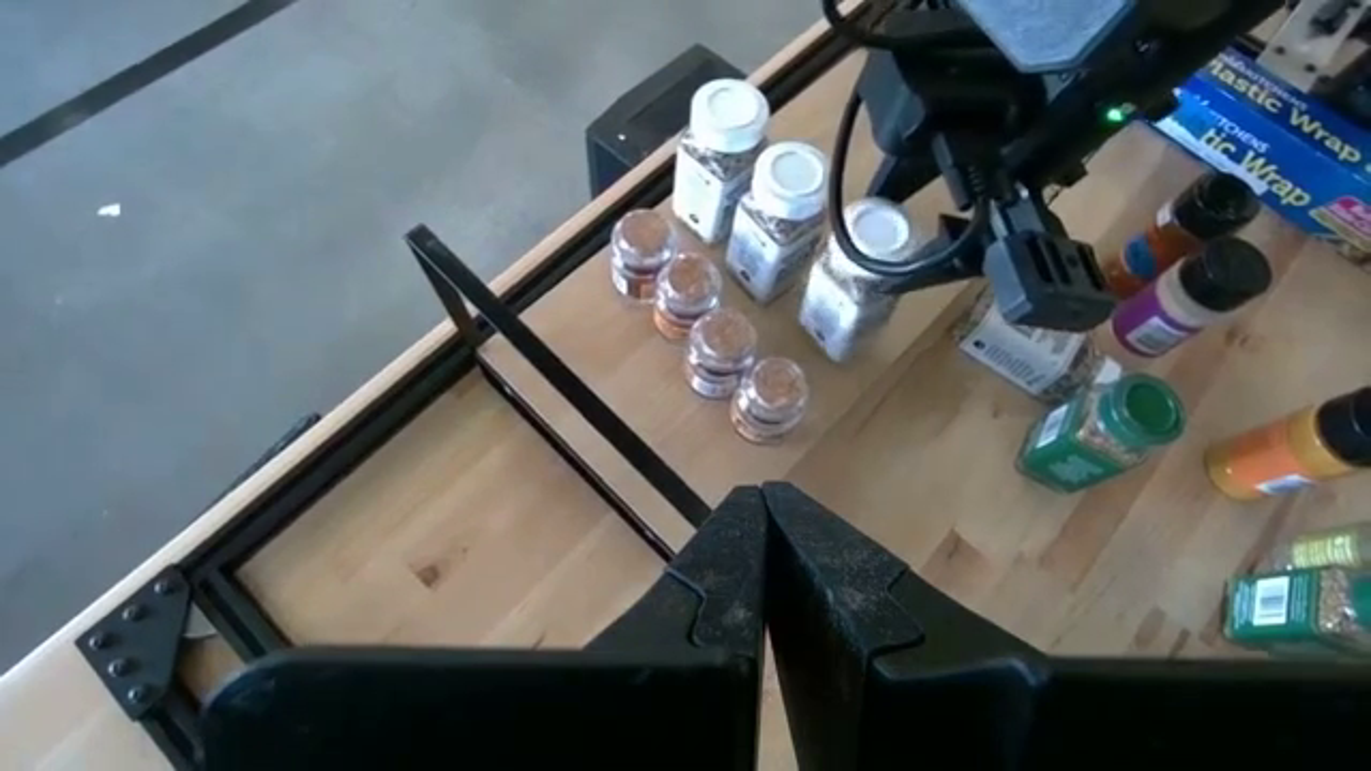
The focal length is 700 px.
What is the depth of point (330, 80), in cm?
168.1
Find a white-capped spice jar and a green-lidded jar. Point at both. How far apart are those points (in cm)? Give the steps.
White-capped spice jar: pixel (720, 142), depth ≈ 40.1 cm
Green-lidded jar: pixel (1097, 435), depth ≈ 41.1 cm
Gap across the image ≈ 28.3 cm
Depth gap = 41.1 - 40.1 = 1.0 cm
Total distance = sqrt(gap across the image^2 + depth gap^2) = sqrt(28.3^2 + 1.0^2) = 28.3 cm
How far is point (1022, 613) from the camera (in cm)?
45.6
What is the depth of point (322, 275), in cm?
146.8
